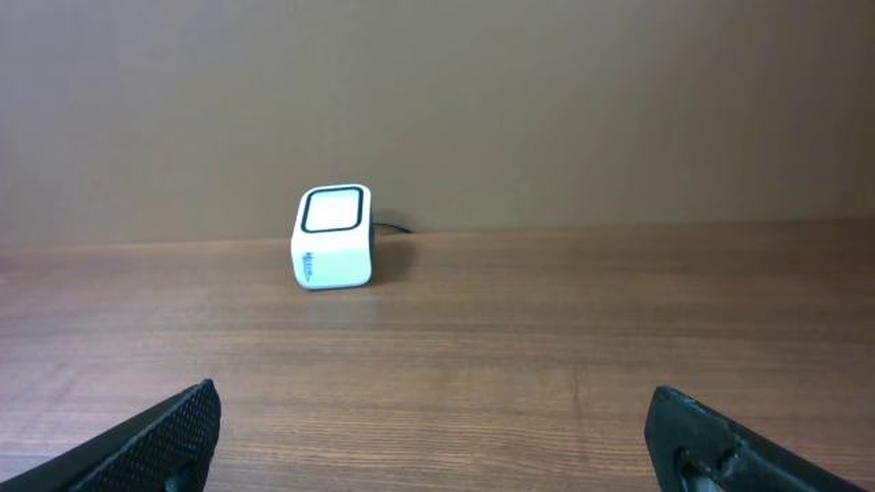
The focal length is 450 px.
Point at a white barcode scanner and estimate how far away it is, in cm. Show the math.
Location: (332, 237)
Edges: (291, 237), (372, 237)
Span in the image = 372 - 291 = 81 px
Actual span: about 9.4 cm
Distance = focal length * actual span / span in the image = 450 * 9.4 / 81 = 52.2 cm
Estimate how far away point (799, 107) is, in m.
0.524
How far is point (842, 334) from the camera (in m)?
0.380
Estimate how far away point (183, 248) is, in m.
0.662
